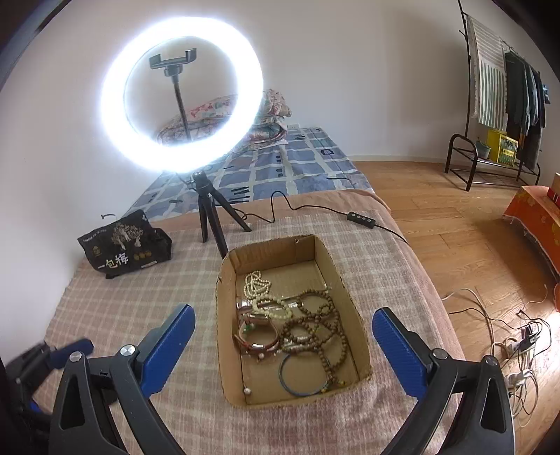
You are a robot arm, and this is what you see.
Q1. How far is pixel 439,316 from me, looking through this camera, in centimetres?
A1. It's 28.1 cm away.

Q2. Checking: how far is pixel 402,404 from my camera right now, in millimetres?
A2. Approximately 190 mm.

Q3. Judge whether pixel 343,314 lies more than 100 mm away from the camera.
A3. Yes

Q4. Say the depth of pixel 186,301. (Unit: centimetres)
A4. Its depth is about 36.9 cm.

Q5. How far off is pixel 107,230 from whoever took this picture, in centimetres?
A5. Its depth is about 37.2 cm.

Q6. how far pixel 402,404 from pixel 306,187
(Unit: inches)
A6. Around 24.3 in, point to point.

